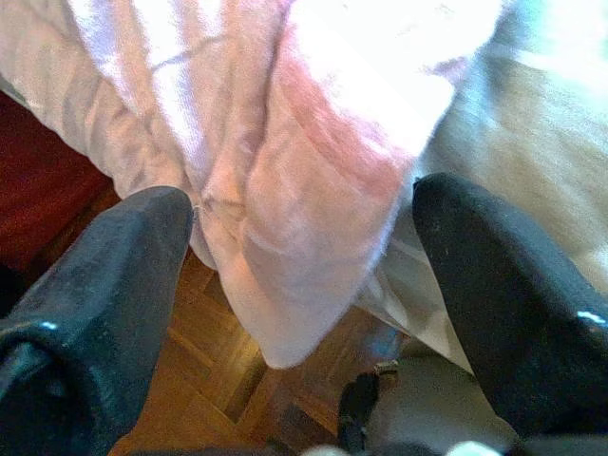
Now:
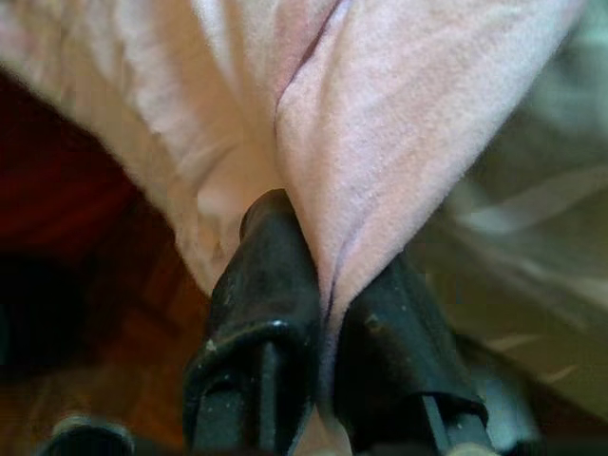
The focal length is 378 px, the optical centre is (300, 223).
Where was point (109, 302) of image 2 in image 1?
hidden
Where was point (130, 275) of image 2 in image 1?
hidden
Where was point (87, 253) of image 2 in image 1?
[39, 241]
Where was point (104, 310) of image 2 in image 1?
hidden
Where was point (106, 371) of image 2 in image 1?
hidden
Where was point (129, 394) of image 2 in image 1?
hidden
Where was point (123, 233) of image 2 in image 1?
[80, 222]
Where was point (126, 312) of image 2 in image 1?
hidden
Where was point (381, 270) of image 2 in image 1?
moved
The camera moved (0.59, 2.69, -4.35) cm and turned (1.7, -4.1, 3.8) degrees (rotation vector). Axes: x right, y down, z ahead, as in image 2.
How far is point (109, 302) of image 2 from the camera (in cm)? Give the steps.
Same point in image 1: hidden, so can't triangulate
Depth ≈ 81.2 cm
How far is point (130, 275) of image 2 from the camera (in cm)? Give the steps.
Same point in image 1: hidden, so can't triangulate
Depth ≈ 80.2 cm
